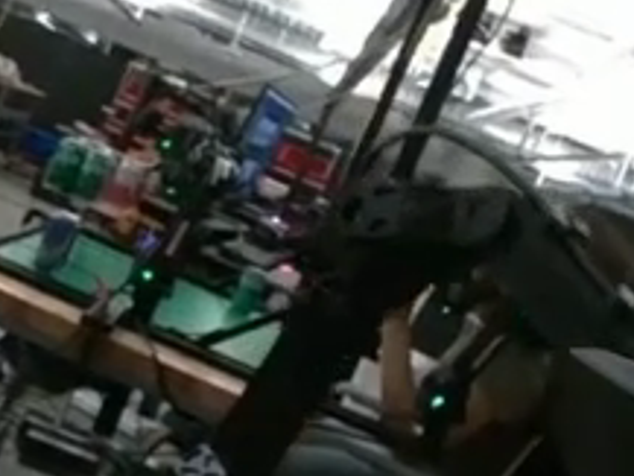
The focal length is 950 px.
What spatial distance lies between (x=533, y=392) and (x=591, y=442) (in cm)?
187.3

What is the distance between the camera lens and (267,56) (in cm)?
539.1

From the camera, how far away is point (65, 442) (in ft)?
8.620

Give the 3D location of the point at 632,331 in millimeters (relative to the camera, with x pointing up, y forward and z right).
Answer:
(-49, 530, 161)

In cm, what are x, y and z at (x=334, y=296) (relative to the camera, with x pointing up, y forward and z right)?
(-3.9, 64.6, 0.9)

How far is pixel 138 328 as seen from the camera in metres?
1.745

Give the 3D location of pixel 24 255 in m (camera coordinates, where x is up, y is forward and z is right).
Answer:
(-0.037, 1.936, -0.620)

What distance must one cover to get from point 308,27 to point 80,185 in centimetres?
332.9

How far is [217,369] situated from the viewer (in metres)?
1.719

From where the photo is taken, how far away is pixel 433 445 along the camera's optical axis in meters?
1.981

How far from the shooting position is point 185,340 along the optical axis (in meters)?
1.771

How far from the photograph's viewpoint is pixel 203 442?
0.698 m

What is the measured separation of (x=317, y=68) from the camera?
538.5 centimetres

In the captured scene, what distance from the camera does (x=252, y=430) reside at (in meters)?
0.673
